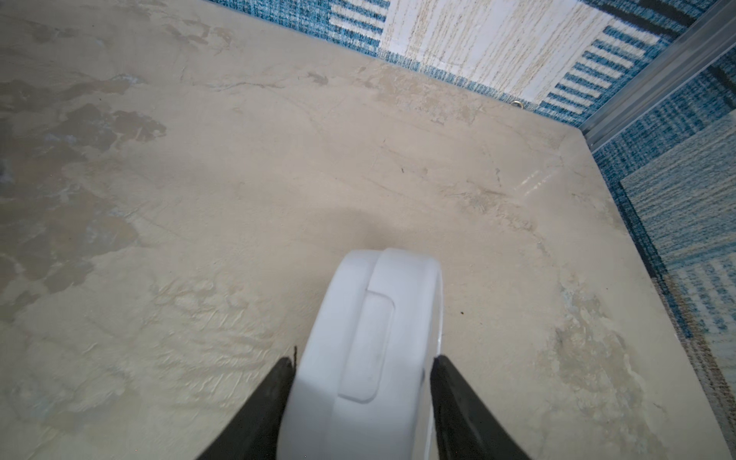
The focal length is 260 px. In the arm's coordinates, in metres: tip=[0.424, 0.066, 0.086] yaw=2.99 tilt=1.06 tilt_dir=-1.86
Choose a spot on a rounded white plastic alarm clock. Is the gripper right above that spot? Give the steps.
Rounded white plastic alarm clock: pixel (371, 319)
Spot straight below the gripper: (365, 374)
Gap right in the picture ≈ -0.002 m
Gap up in the picture ≈ 0.014 m
Picture right, in the arm's axes = (cos(yaw), sin(yaw)) = (cos(2.99), sin(2.99)) = (-0.989, 0.151)
Picture up, in the arm's axes = (-sin(yaw), cos(yaw)) = (-0.151, -0.989)
Move = gap right × picture right + gap up × picture up = -0.002 × (-0.989, 0.151) + 0.014 × (-0.151, -0.989) = (0.000, -0.014) m
New position = tip + move = (0.424, 0.066) + (0.000, -0.014) = (0.424, 0.052) m
Distance to move = √(0.000² + (-0.014)²) = 0.014 m
Lined up (within 0.02 m)? 0.014 < 0.02, so yes
